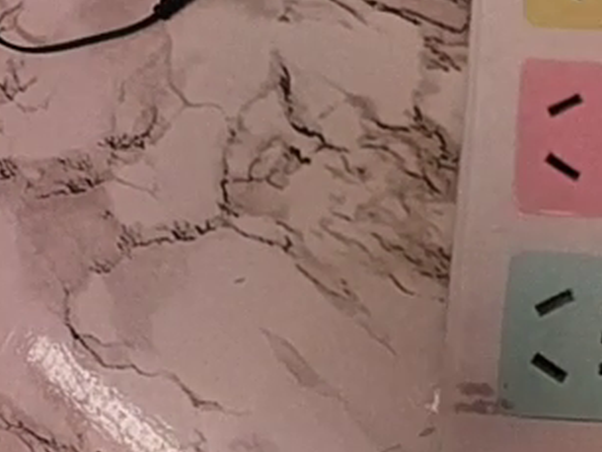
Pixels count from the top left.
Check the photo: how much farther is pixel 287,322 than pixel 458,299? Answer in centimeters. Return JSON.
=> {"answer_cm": 4.1}
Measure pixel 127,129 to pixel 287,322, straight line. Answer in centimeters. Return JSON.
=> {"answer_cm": 7.5}
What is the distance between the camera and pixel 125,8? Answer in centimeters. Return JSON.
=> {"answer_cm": 20.7}
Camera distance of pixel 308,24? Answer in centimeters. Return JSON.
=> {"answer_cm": 18.7}
